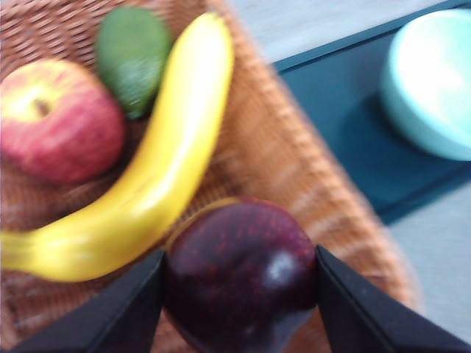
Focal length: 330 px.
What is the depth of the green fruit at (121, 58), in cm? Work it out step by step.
Physical span ≈ 4.5 cm
Edges: (96, 51), (162, 71)
Apparent span = √((162 - 96)² + (71 - 51)²) = 69 px
Distance = focal length × physical span / apparent span = 330 × 4.5 / 69 = 21.5 cm
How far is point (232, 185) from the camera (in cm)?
24.8
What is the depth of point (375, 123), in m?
0.283
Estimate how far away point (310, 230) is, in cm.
21.5
